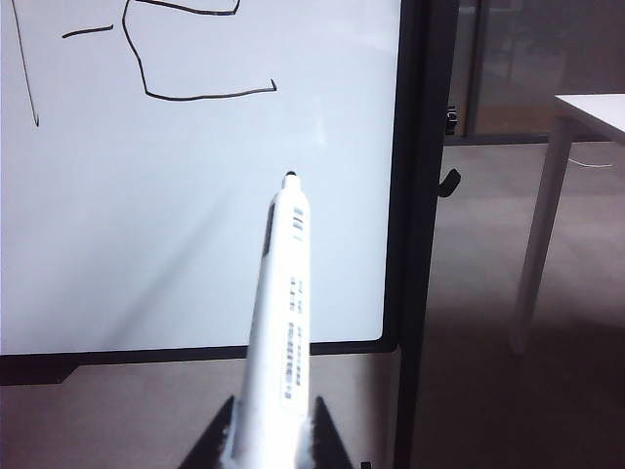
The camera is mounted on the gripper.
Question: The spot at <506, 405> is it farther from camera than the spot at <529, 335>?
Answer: no

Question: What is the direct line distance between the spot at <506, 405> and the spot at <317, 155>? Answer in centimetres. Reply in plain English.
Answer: That's roughly 115 cm.

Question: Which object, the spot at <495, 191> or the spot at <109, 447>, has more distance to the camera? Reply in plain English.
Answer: I'd go with the spot at <495, 191>.

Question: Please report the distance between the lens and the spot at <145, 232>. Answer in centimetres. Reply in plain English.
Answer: Looks like 39 cm.

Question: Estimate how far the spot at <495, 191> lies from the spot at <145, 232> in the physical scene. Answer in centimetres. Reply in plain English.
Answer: Somewhere around 245 cm.

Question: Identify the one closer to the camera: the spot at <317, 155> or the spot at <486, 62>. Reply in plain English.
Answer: The spot at <317, 155>, it seems.

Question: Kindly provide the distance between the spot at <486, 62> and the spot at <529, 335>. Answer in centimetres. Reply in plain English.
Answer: Approximately 194 cm.

